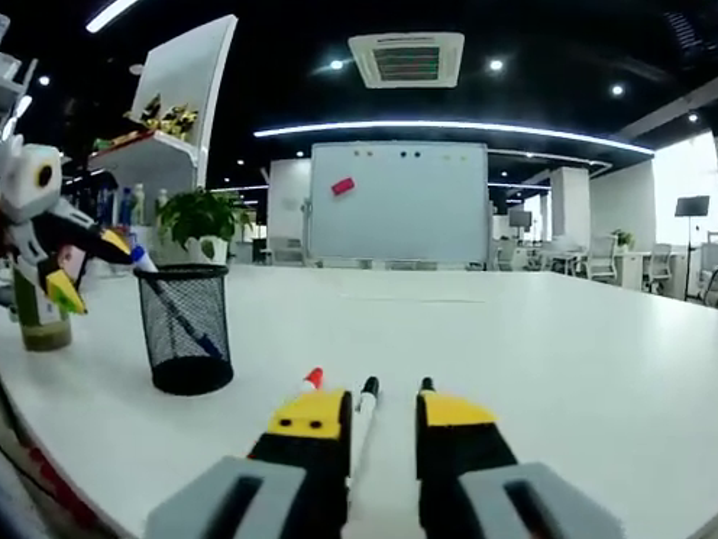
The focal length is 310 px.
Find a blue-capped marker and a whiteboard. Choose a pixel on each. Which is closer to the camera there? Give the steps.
Blue-capped marker: at (139, 255), depth: about 17.5 cm
Whiteboard: at (400, 205), depth: about 146.6 cm
Compare the depths: 17.5 < 146.6
Closer: blue-capped marker
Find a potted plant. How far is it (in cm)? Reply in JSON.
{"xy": [207, 216], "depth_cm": 87.7}
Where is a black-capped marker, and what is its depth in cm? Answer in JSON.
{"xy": [369, 394], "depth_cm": 19.5}
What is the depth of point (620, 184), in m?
5.000
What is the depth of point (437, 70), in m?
2.514
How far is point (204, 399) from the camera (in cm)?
18.1
